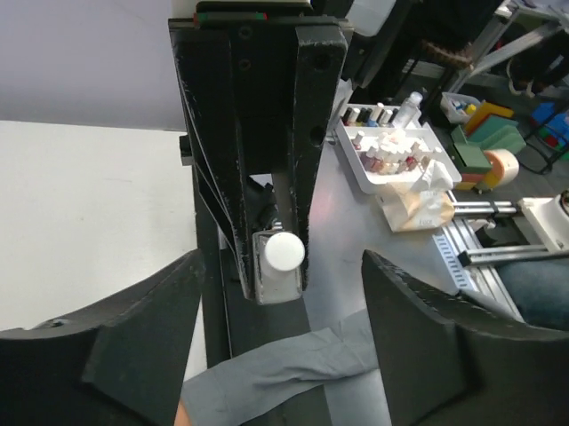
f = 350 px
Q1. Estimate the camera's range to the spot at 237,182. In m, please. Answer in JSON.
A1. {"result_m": 0.164}

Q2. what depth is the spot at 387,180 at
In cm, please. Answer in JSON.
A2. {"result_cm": 79.4}

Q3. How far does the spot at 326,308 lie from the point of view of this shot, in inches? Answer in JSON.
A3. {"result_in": 23.4}

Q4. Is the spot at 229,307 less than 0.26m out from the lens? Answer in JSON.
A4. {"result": false}

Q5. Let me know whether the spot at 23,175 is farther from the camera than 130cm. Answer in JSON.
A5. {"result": false}

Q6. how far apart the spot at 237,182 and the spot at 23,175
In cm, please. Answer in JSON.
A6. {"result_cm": 59.1}

